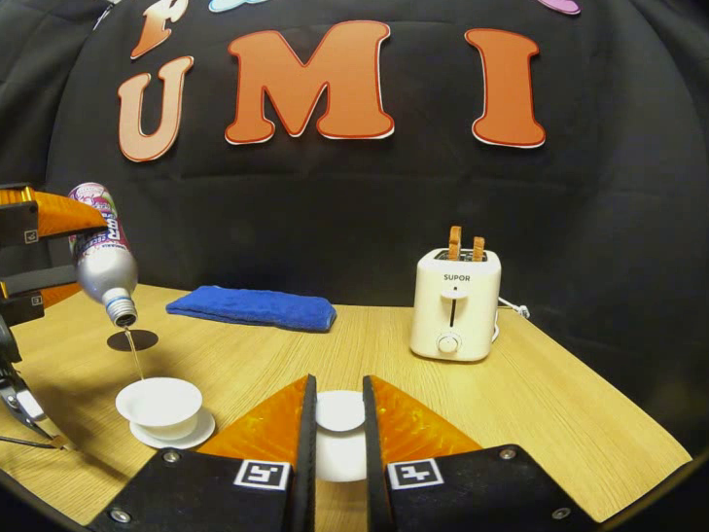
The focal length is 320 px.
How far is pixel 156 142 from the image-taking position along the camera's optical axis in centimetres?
58.3

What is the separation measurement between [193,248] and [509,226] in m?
0.68

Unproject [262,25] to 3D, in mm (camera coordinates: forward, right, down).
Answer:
(465, -195, -598)

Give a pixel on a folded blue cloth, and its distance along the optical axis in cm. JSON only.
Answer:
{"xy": [252, 308], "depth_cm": 56.6}

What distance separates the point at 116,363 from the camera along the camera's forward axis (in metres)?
0.33

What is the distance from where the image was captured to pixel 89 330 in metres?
0.40

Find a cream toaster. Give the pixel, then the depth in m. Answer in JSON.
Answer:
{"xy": [455, 303], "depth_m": 0.374}

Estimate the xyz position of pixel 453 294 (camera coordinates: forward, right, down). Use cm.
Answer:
(36.5, 12.1, 4.0)

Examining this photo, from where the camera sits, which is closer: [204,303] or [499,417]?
[499,417]

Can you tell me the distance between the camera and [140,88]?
54.2 cm

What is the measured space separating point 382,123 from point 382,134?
25 mm

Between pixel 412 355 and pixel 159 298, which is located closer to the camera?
pixel 412 355

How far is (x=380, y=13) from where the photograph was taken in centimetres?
41.9

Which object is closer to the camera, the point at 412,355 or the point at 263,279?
the point at 412,355

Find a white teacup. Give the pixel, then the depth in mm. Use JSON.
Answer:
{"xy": [159, 404], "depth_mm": 197}

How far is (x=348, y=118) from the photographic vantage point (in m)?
0.51

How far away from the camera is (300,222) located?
0.60 metres

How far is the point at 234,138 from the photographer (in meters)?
0.56

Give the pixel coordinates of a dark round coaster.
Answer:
[132, 339]

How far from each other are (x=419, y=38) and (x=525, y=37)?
0.718ft

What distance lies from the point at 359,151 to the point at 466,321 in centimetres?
38.1

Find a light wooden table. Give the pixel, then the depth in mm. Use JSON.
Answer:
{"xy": [507, 410], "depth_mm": 270}
